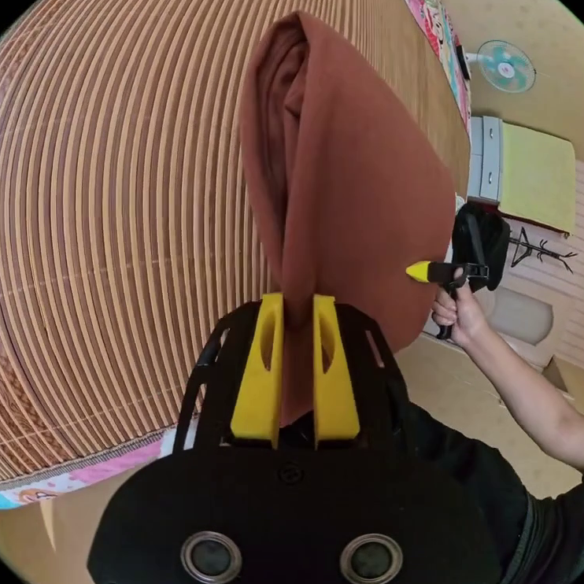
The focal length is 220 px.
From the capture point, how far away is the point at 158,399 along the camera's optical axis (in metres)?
0.15

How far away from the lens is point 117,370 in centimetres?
12.2

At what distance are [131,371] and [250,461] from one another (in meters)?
0.14

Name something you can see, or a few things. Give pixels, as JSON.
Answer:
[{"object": "brown pants", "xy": [362, 174]}, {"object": "cartoon-print sheet", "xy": [62, 478]}, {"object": "striped bamboo mat", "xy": [77, 191]}, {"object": "fan", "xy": [507, 65]}]

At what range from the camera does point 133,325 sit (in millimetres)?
125

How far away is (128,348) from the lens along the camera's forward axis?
126 mm

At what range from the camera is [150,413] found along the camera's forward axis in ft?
0.47

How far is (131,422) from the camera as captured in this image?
0.437ft

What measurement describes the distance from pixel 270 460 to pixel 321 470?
0.01 m

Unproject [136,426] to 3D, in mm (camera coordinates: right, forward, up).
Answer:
(-131, 137, -109)

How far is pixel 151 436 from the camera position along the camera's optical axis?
147 mm

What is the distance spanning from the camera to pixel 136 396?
13.4 cm

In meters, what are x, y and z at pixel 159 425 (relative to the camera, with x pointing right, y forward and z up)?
(-0.117, 0.151, -0.114)
